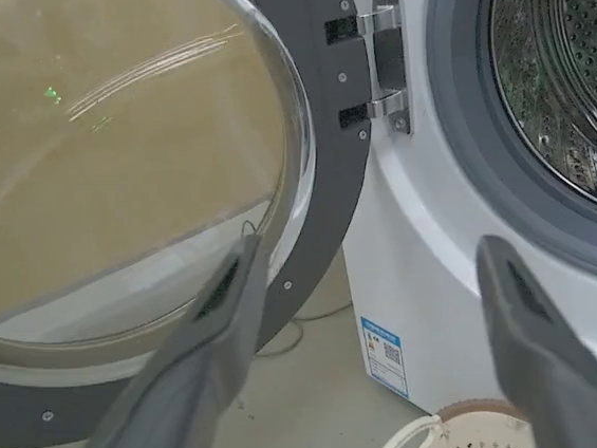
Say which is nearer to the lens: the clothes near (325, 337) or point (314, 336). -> Not in this picture.
Point (232, 174) is how far from point (356, 128)? A rough figure will do. -> 119mm.
From where the camera stands, is point (12, 16) or point (403, 331) closer? -> Point (12, 16).
